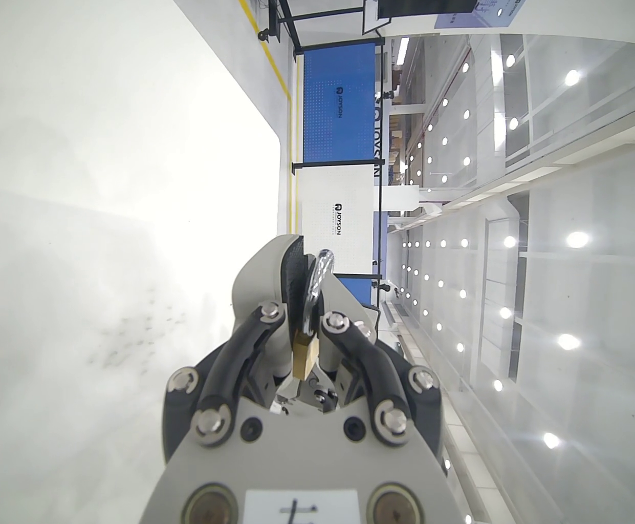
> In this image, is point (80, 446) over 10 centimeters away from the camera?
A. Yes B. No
A.
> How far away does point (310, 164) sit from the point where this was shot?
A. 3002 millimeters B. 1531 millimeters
A.
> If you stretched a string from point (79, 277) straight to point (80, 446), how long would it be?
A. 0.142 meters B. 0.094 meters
A.
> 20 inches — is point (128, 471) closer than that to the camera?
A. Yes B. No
A.
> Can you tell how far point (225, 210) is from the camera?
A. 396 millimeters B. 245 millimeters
A.
